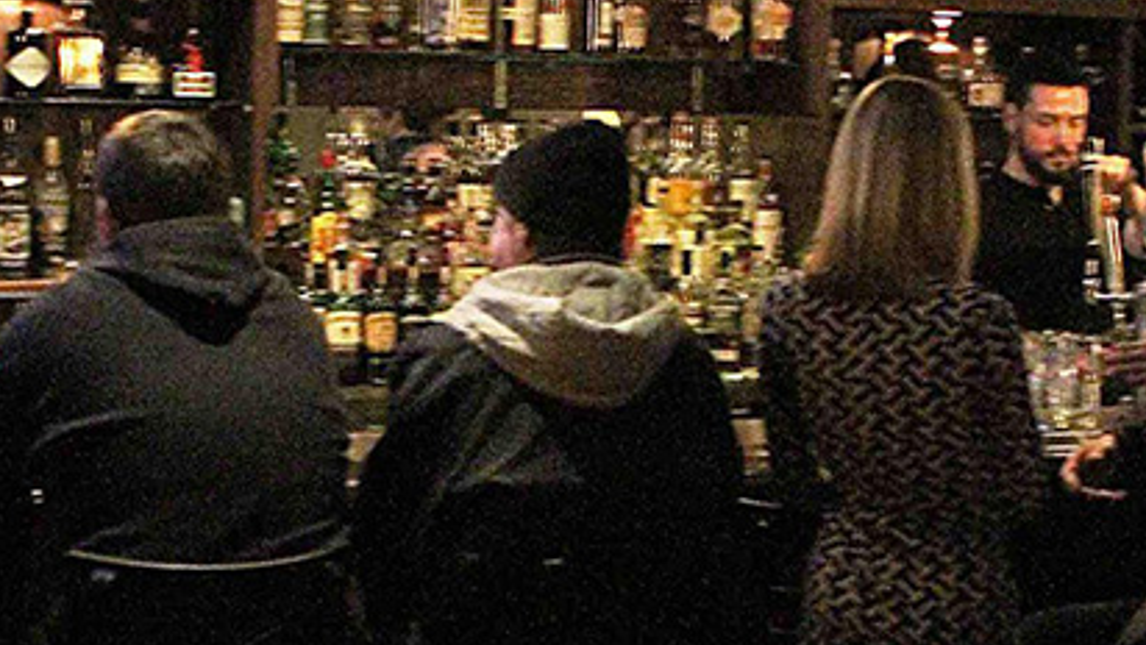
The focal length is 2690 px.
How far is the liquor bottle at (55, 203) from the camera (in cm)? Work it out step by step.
Edges: (53, 133), (53, 273)
Real size ≈ 35.8 cm
Apparent size = 273 - 133 = 140 px
Depth = focal length × real size / apparent size = 2690 × 35.8 / 140 = 687.9 cm
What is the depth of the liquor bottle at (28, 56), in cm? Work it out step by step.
Edges: (28, 5), (27, 95)
Real size ≈ 22.6 cm
Apparent size = √((28 - 27)² + (95 - 5)²) = 90 px
Depth = focal length × real size / apparent size = 2690 × 22.6 / 90 = 675.5 cm
